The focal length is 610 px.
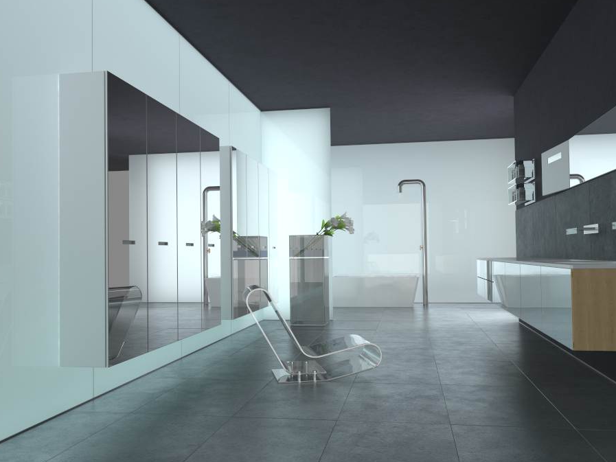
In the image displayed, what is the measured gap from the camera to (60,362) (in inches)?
178

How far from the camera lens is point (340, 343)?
5.96 m

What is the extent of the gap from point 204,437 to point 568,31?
228 inches

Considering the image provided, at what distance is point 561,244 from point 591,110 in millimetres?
1797

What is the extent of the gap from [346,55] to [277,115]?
3124 mm

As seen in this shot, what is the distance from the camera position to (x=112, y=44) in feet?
18.0

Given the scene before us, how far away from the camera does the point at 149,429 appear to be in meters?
4.11

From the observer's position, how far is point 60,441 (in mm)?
3870

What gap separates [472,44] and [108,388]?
19.2 ft

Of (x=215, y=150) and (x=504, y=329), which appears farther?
(x=504, y=329)

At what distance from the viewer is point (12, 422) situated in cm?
398

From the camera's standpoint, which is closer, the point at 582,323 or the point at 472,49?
the point at 582,323

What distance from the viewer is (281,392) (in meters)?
5.18

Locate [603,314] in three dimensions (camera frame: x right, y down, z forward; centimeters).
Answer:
(191, 54, 396)

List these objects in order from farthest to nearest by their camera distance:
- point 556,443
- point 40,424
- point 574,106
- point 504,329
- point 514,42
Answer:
point 504,329 > point 514,42 > point 574,106 > point 40,424 > point 556,443

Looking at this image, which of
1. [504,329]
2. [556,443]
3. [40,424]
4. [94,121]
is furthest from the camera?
[504,329]

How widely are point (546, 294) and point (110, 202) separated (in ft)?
11.2

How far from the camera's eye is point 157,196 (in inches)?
213

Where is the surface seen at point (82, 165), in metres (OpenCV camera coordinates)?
(-1.69, -0.49, 4.56)

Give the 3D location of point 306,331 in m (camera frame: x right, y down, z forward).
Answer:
(-0.02, 1.53, 9.30)

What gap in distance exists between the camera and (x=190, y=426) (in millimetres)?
4170

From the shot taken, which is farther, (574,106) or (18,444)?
(574,106)

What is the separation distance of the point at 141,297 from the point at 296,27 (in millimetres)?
3729
